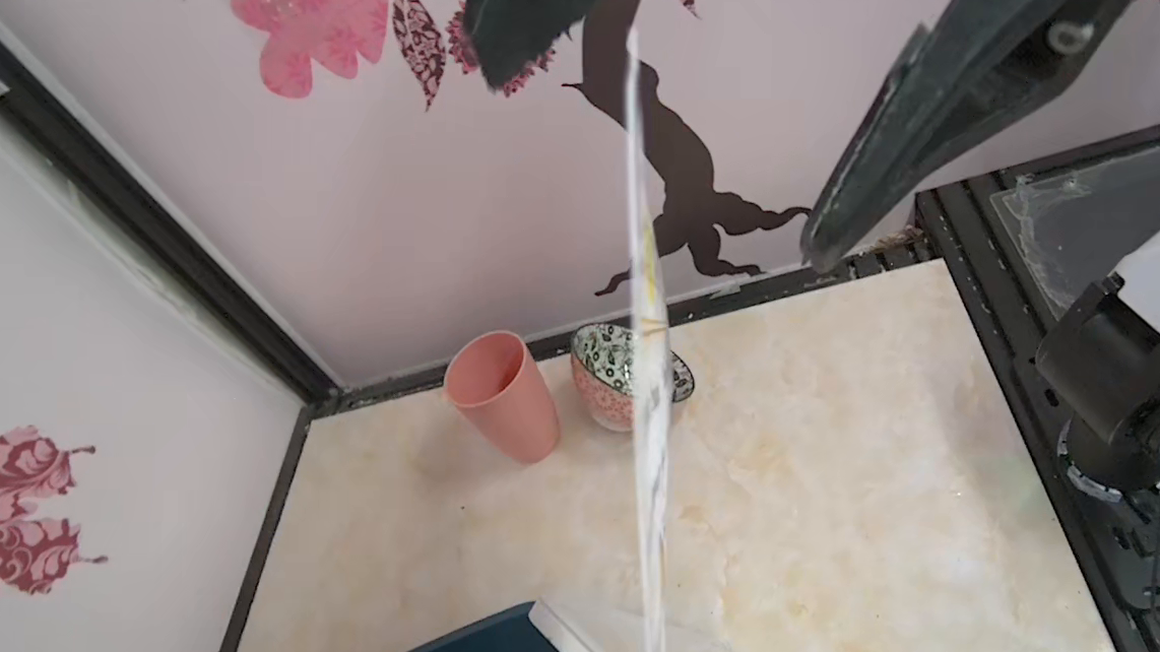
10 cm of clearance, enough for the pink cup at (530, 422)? yes
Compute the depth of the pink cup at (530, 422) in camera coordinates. Roughly 23.9 in.
